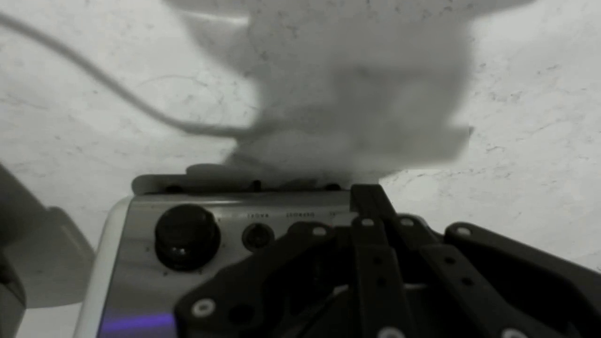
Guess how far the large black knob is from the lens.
Around 15.8 cm.

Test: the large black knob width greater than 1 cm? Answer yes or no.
Yes.

